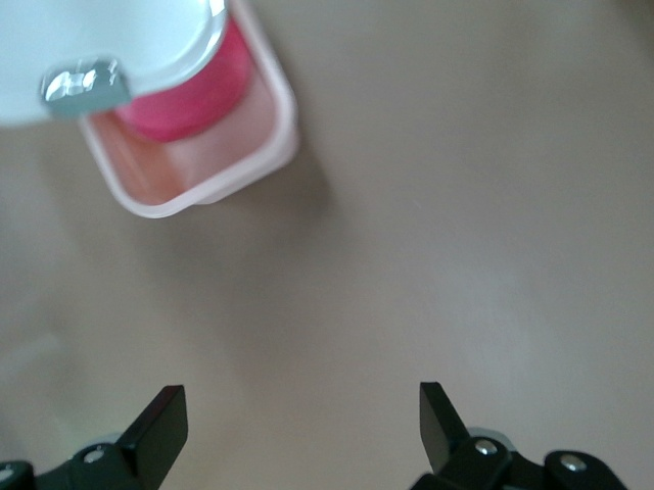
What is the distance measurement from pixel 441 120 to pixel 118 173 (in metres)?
0.415

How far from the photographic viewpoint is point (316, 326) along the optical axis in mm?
570

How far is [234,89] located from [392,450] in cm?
54.1

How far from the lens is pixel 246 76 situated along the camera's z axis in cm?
52.1

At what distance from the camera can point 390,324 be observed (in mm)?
551

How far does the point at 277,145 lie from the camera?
16.96 inches

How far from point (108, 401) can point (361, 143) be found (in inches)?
22.33

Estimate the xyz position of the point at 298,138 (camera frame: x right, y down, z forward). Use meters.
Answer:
(-0.044, -0.155, 0.564)

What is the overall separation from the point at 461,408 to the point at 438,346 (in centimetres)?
9.1

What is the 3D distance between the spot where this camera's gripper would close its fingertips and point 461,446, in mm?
74

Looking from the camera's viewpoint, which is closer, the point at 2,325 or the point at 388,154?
the point at 388,154

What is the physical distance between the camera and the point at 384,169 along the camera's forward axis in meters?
0.545

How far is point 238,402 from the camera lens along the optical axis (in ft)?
1.949

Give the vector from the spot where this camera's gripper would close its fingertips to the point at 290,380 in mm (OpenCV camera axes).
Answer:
(-46, 136, 415)

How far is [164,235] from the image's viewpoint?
1.988 feet

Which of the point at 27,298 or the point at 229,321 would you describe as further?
the point at 27,298

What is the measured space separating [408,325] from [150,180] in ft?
1.317

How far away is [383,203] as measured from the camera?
547mm

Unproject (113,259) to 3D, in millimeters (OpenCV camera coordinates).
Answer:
(-341, 21, 622)

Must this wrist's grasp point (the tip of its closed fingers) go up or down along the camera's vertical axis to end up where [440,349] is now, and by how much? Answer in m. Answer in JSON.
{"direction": "down", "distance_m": 0.081}

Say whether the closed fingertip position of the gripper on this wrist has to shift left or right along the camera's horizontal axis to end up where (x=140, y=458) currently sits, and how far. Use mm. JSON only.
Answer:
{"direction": "left", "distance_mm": 44}

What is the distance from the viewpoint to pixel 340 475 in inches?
22.46

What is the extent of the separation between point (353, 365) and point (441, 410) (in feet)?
1.489

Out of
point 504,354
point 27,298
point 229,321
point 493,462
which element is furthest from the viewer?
point 27,298

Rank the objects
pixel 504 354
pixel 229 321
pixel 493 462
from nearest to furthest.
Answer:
pixel 493 462
pixel 504 354
pixel 229 321

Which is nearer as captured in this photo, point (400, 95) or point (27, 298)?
point (400, 95)

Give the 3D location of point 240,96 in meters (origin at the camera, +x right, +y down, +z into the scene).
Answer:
(-0.122, -0.206, 0.539)
